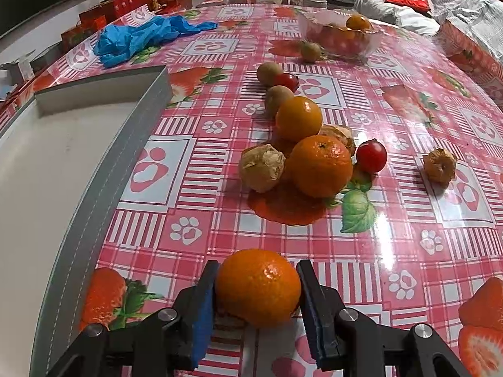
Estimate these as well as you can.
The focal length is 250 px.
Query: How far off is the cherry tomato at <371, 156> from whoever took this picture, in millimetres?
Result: Approx. 159 mm
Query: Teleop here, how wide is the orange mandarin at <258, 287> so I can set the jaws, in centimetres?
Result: Approx. 3.6 cm
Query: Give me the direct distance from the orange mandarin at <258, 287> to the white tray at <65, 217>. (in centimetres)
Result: Approx. 15.0 cm
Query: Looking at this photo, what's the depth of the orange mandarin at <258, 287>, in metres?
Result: Approx. 0.091 m
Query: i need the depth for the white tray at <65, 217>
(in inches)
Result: Approx. 5.6 in
